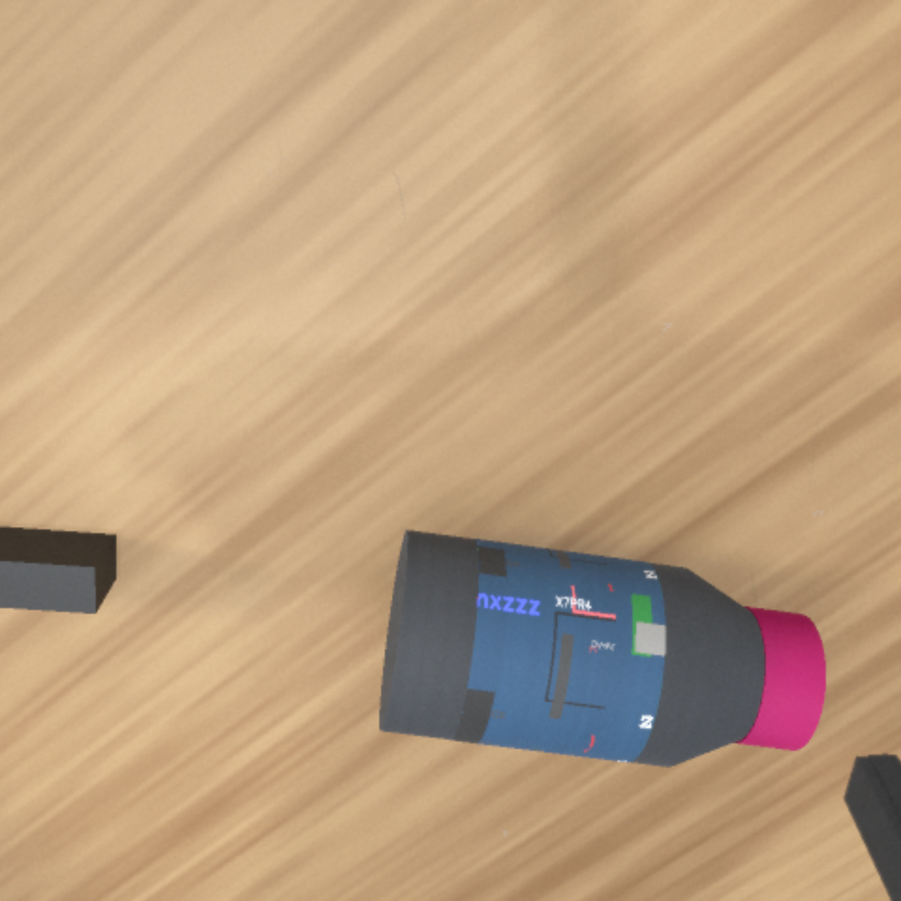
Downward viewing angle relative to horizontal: 70 degrees
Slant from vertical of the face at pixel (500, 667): 74 degrees
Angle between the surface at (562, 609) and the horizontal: 51 degrees
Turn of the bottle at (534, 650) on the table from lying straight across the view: 9 degrees
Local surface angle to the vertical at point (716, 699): 61 degrees
